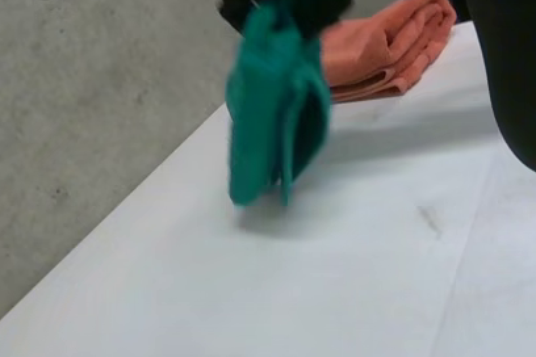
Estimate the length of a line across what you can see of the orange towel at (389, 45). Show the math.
Real size ≈ 10.7 cm
Edge pixels: (377, 13), (408, 90)
Size in pixels = sqrt((408 - 377)^2 + (90 - 13)^2) = 83 px
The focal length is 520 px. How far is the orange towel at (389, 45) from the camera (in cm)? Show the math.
Distance from the camera = focal length * real size / size in pixels = 520 * 10.7 / 83 = 67.0 cm
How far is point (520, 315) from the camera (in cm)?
30.1
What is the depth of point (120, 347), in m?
0.46
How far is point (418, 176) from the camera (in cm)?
47.3
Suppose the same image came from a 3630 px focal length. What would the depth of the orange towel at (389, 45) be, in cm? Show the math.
Distance from the camera = focal length * real size / size in pixels = 3630 * 10.7 / 83 = 468.0 cm
